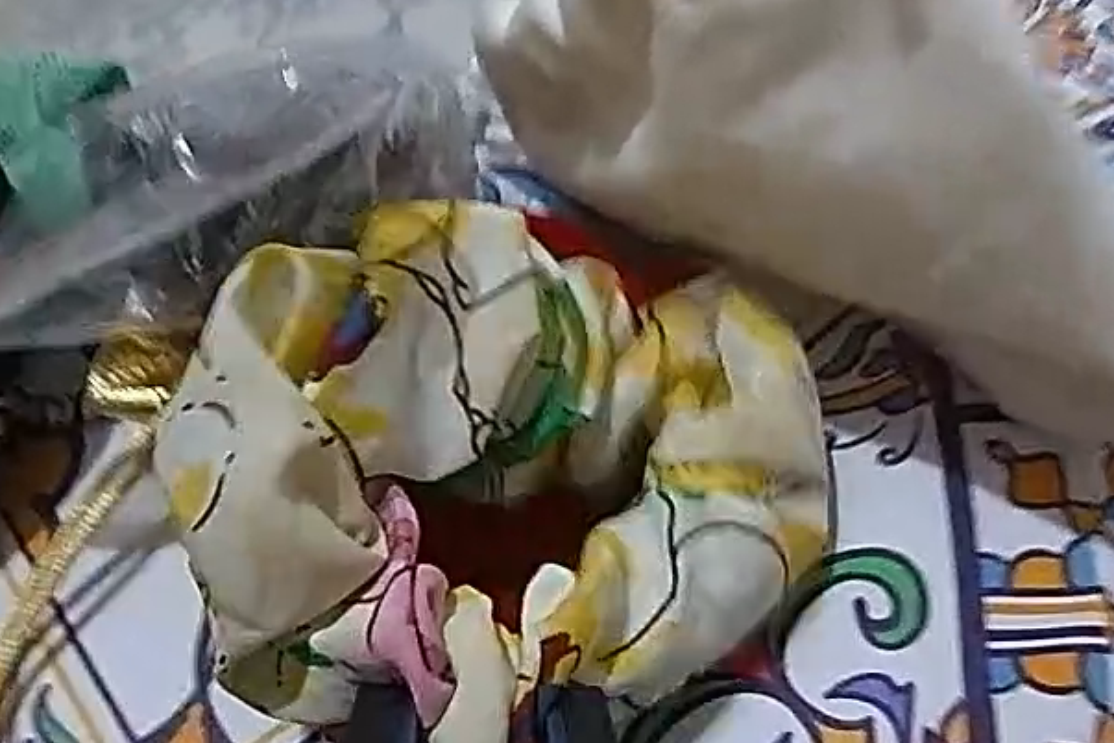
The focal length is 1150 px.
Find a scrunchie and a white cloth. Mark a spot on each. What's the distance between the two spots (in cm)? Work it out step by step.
Scrunchie: at (472, 363), depth: about 13.3 cm
White cloth: at (778, 61), depth: about 12.2 cm
Difference across the image: about 4.9 cm
Depth difference = 13.3 - 12.2 = 1.1 cm
Straight-line distance = sqrt(difference across the image^2 + depth difference^2) = sqrt(4.9^2 + 1.1^2) = 5.0 cm
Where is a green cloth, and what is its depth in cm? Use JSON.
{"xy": [10, 95], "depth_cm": 18.3}
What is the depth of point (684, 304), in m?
0.152
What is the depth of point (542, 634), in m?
0.125
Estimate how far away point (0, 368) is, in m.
0.171
